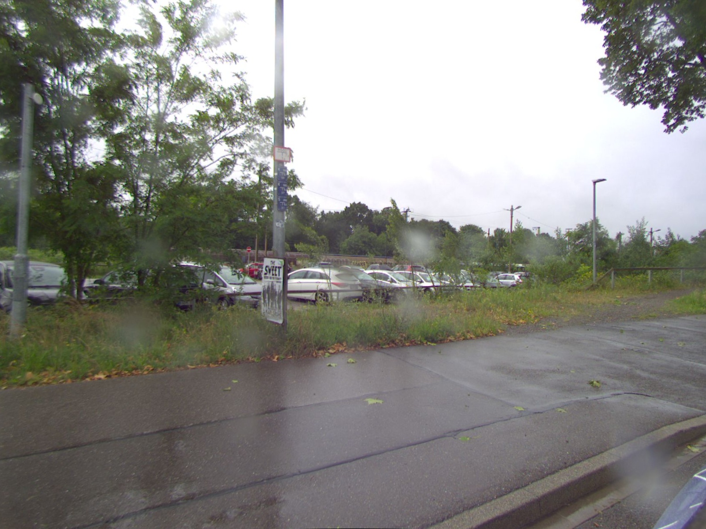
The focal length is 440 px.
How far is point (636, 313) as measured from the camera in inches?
414

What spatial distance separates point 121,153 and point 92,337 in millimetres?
3561

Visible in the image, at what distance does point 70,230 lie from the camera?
742 cm

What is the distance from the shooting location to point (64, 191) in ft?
26.6

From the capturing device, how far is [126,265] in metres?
7.59

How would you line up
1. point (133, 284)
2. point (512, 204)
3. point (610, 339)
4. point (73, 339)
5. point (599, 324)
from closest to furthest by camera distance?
point (73, 339), point (610, 339), point (133, 284), point (599, 324), point (512, 204)

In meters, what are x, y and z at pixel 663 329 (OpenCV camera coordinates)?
(6.23, 1.25, 8.74)

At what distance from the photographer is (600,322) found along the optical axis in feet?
30.8

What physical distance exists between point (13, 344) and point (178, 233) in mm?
3780

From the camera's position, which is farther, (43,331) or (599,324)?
(599,324)

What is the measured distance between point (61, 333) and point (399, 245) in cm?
1603

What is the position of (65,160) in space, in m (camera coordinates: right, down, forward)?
(-5.87, -2.06, 8.99)

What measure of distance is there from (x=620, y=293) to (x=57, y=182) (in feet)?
56.1

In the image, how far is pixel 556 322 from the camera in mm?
9224

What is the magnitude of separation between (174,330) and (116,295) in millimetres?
2402

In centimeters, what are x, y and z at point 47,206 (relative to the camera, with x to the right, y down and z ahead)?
(-526, -96, 758)

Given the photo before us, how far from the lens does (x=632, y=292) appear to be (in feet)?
54.9

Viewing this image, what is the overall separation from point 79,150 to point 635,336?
11221mm

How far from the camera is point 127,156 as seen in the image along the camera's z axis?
8.40 m

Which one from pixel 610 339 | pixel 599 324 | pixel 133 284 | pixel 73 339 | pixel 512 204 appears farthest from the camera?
pixel 512 204

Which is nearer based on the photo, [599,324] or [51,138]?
[51,138]

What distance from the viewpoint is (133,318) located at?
718 centimetres

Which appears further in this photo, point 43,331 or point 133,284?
point 133,284
